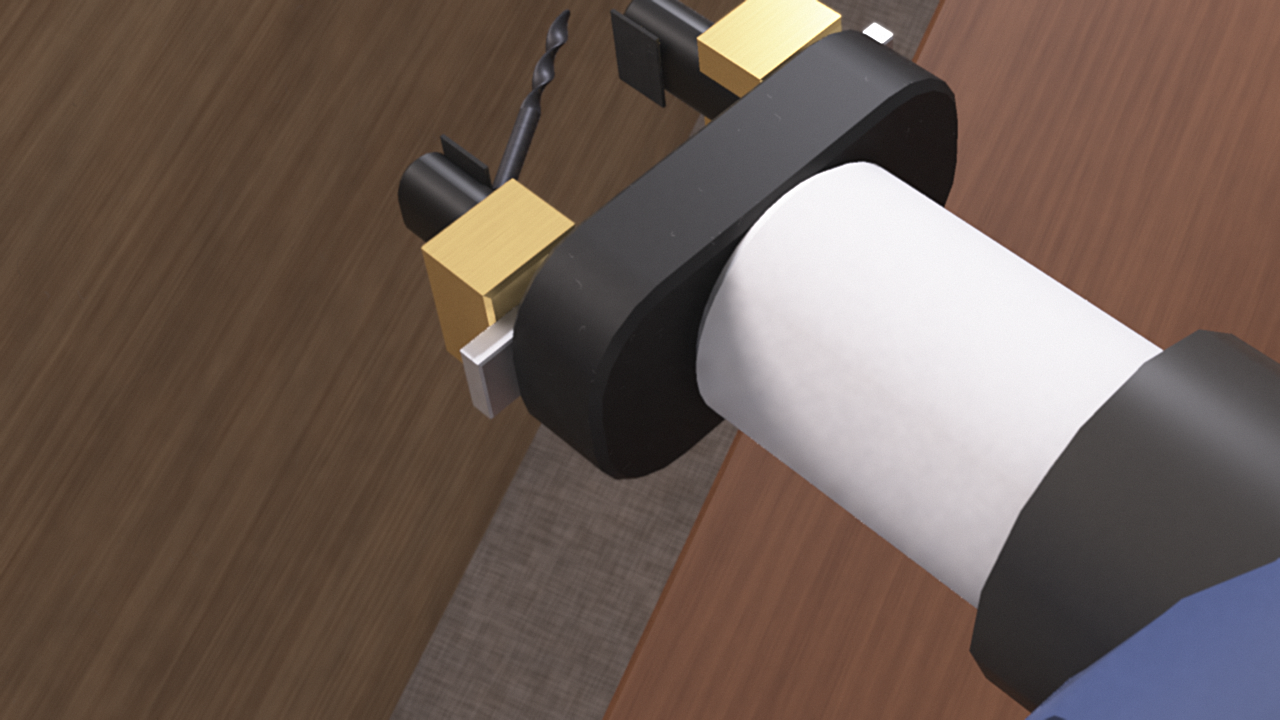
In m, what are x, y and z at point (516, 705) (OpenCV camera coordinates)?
(-0.082, 0.231, 1.506)

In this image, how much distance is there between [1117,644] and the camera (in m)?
0.36

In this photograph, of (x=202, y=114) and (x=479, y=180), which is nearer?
(x=479, y=180)

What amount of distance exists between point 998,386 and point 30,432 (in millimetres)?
496

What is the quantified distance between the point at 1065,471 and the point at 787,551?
0.28 metres

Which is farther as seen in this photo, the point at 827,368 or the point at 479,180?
the point at 479,180

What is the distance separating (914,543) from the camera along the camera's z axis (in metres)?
0.40

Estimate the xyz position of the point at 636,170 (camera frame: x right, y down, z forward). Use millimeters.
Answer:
(-2, -133, 1580)

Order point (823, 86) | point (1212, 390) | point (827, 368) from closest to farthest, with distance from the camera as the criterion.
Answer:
point (1212, 390) → point (827, 368) → point (823, 86)

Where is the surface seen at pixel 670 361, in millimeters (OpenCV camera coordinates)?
(6, 0, 424)

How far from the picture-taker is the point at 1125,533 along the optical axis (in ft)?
1.19

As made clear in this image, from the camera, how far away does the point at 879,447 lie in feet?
1.30

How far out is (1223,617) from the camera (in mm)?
345

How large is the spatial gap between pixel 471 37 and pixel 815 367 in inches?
28.75

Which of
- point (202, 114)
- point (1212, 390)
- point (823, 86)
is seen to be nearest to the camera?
point (1212, 390)

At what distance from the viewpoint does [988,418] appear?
386 mm

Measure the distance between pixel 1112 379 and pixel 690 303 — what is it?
7.9 centimetres

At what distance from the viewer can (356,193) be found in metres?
1.03

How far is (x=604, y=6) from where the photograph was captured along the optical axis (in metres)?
1.33

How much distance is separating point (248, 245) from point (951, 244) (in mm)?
565

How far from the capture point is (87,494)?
2.850 ft

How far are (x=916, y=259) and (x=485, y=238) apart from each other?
0.08m
